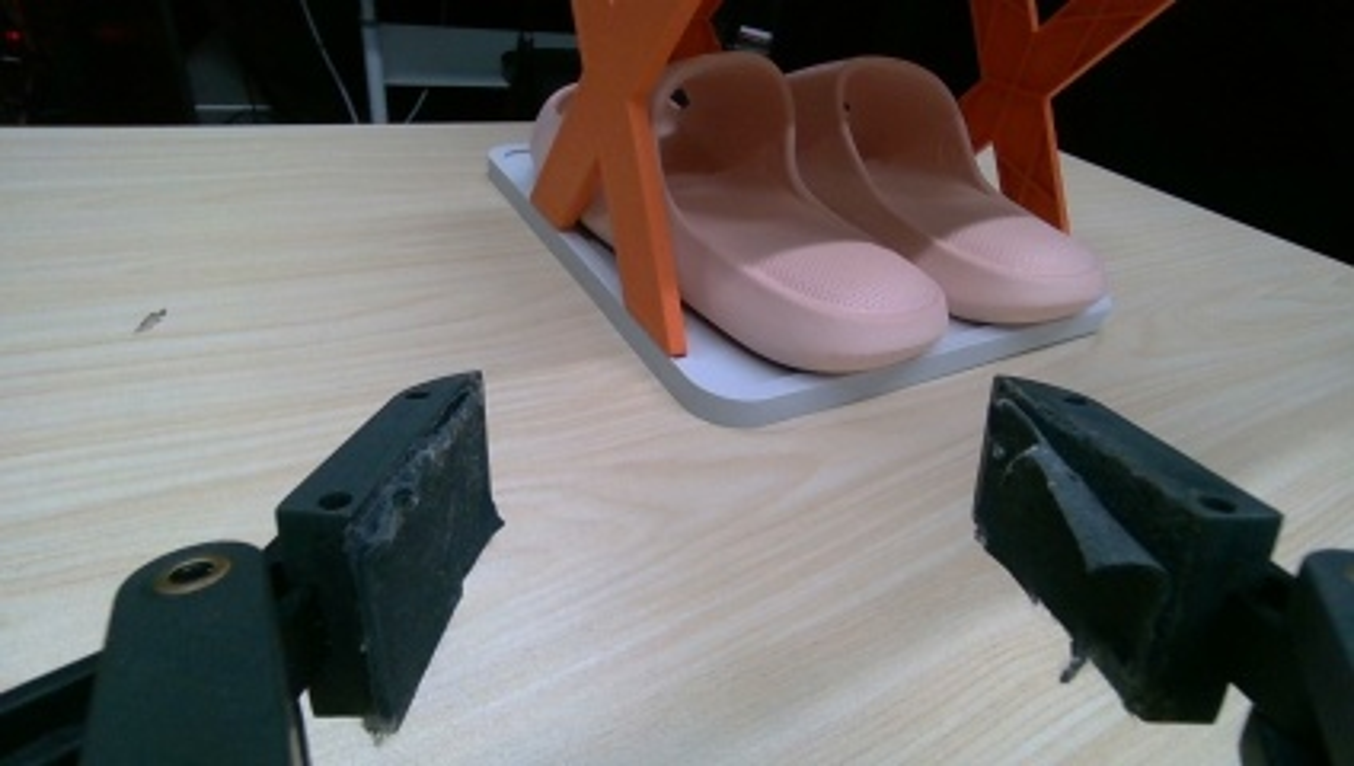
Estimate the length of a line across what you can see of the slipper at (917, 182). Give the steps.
Physical size ≈ 15.8 cm
Endpoints: (817, 68), (1037, 320)
Apparent size = √((1037 − 817)² + (320 − 68)²) = 335 px
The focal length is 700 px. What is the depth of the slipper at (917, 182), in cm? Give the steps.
Distance = focal length × physical size ÷ apparent size = 700 × 15.8 ÷ 335 = 33.0 cm
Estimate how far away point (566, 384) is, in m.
0.25
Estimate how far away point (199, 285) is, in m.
0.27
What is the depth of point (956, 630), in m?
0.18
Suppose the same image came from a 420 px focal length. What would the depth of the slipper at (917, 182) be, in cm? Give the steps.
Distance = focal length × physical size ÷ apparent size = 420 × 15.8 ÷ 335 = 19.8 cm
